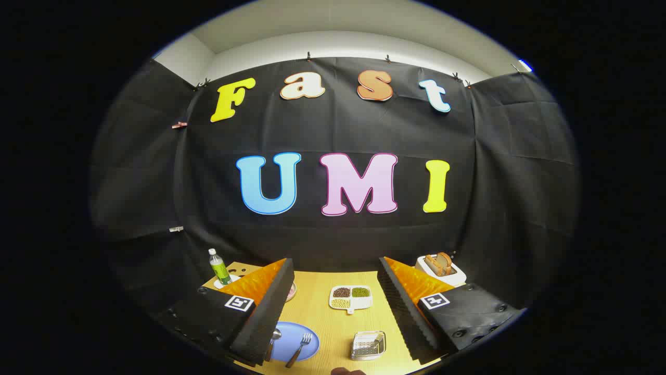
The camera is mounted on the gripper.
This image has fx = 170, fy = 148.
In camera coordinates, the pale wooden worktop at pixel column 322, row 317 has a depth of 42.0 centimeters.
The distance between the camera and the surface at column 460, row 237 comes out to 81.3 centimeters.
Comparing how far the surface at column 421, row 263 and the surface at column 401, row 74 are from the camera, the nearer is the surface at column 421, row 263.
